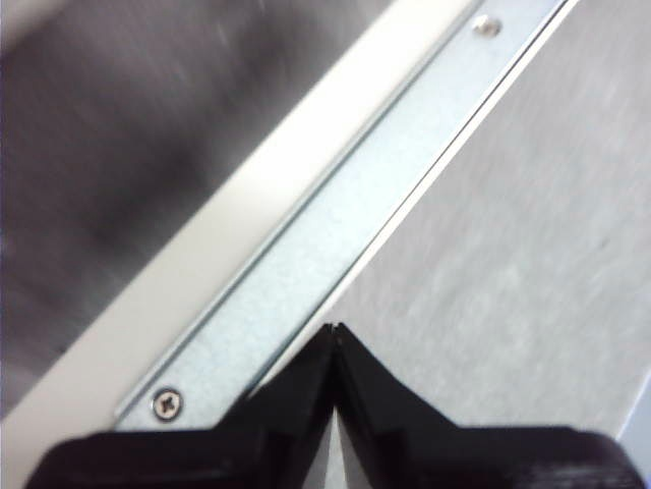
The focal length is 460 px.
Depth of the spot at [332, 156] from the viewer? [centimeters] Roughly 13.6 cm
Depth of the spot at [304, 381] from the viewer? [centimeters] Roughly 9.5 cm
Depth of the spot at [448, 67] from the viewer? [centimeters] Roughly 14.1 cm
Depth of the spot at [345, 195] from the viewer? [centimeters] Roughly 13.2 cm
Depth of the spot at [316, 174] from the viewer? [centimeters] Roughly 13.4 cm
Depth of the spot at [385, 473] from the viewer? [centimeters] Roughly 6.5 cm
